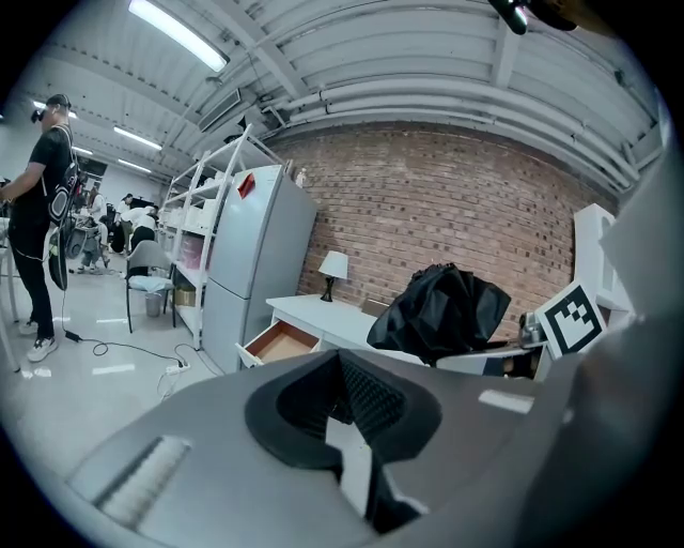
- pixel (289, 210) distance to camera: 41.0 in.
- pixel (457, 225) distance to camera: 40.1 in.
- pixel (220, 261) distance to camera: 38.6 in.
- pixel (448, 219) distance to camera: 41.3 in.
- pixel (237, 216) distance to camera: 37.1 in.
